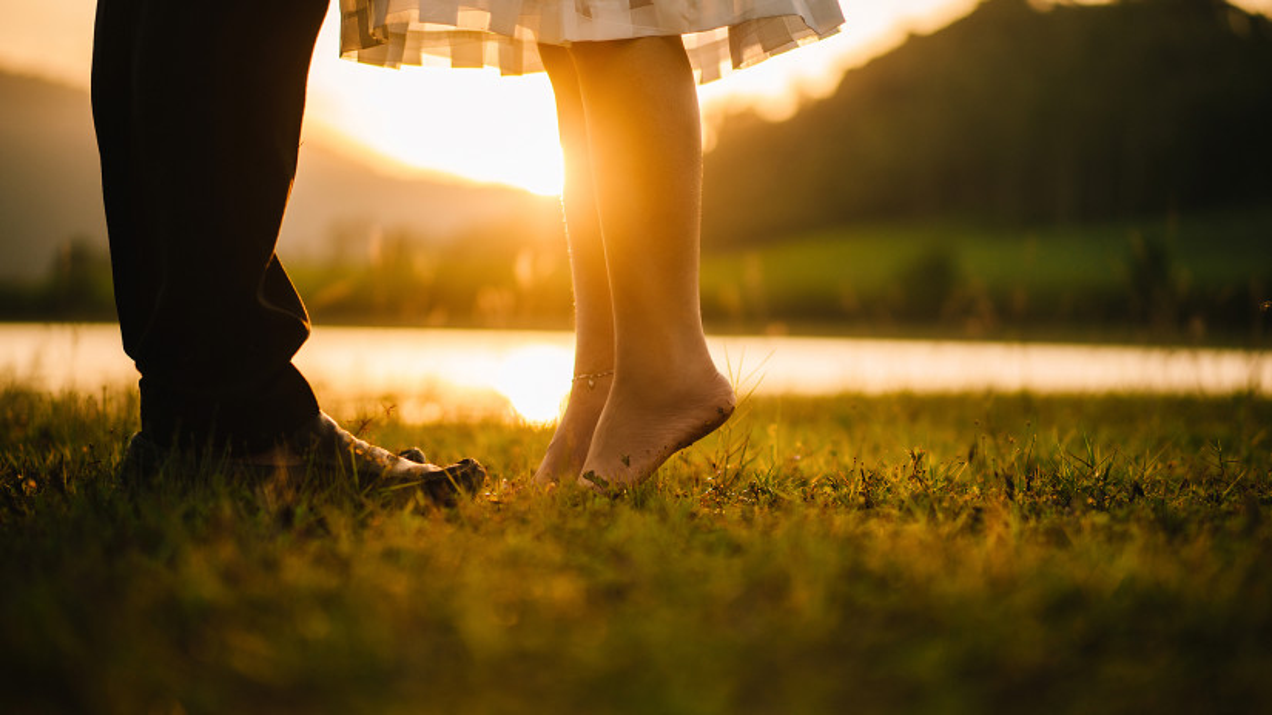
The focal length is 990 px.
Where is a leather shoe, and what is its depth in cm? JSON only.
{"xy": [323, 463], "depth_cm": 80.0}
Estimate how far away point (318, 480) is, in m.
0.795
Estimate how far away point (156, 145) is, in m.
0.741
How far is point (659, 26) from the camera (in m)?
0.787
